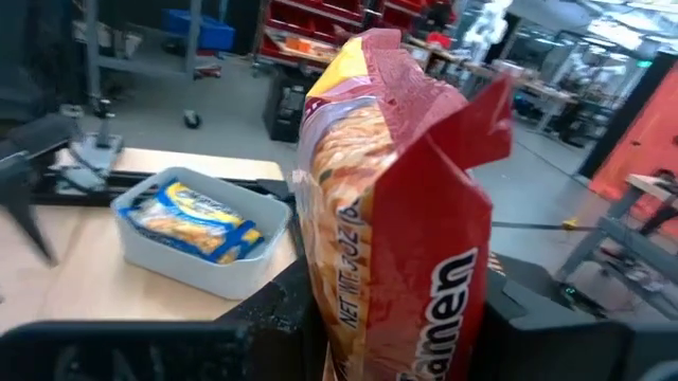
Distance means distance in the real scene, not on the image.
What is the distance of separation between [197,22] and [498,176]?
118.06 inches

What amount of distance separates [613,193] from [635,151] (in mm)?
466

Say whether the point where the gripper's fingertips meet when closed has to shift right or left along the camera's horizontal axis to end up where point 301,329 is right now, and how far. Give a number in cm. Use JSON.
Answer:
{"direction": "left", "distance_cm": 1.7}

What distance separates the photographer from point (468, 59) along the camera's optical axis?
116.12 inches

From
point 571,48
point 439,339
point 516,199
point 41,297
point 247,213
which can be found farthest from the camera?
point 571,48

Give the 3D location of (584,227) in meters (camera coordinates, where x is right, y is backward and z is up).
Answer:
(2.190, -3.069, -0.294)

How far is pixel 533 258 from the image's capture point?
2.351m

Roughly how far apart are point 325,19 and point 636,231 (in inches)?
121.35

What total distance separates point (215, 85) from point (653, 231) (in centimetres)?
355.0

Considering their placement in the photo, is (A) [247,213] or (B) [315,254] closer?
(B) [315,254]

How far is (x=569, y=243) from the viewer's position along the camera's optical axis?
2703 millimetres

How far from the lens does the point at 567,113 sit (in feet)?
15.762

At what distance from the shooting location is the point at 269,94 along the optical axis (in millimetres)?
2952

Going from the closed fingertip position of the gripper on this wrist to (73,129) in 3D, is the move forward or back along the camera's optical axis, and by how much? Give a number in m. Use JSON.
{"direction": "forward", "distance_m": 0.167}

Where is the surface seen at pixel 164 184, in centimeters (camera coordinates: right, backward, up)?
(-24.6, -47.7, 1.4)

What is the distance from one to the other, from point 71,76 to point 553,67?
5317 mm

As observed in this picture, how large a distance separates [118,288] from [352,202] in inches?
17.62

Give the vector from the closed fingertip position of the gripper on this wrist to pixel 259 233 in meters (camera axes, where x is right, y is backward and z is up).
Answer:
(-0.127, -0.378, -0.037)

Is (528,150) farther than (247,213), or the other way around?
(528,150)

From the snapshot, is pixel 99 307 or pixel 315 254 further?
pixel 99 307

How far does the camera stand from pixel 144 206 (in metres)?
0.431

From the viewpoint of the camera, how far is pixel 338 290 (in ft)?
0.213

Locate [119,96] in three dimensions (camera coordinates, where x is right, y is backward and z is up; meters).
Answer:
(-1.668, -2.559, 0.734)

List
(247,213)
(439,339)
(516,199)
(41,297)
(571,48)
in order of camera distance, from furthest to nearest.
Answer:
(571,48), (516,199), (247,213), (41,297), (439,339)

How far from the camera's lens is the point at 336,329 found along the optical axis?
69 millimetres

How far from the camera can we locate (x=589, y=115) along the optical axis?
466.6 centimetres

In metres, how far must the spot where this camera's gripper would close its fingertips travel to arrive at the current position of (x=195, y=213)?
0.398
